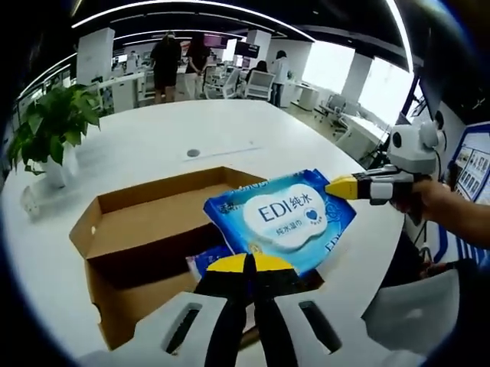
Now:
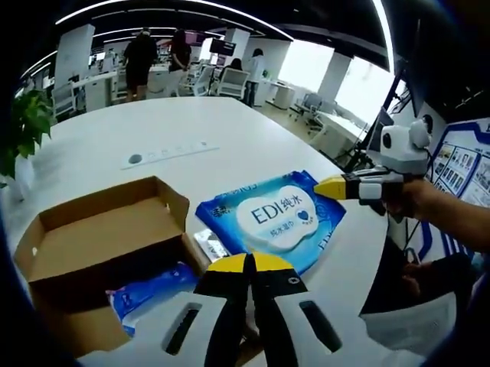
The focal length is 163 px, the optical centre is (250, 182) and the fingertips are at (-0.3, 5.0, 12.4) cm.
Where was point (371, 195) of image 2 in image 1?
[382, 195]
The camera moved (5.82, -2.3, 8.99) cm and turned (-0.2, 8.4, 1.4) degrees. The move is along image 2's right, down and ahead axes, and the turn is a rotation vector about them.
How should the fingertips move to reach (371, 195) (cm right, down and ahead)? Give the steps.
In image 1: (382, 195)
Lens distortion: too large to triangulate
Estimated depth ≈ 16.6 cm
Right of the camera ≈ 15.6 cm
Down from the camera ≈ 1.7 cm
Offset = (right, down, depth) − fingertips = (15.6, 1.7, 16.6) − (-0.3, 5.0, 12.4) = (15.9, -3.3, 4.2) cm
Would closing now pinch that exact spot? no
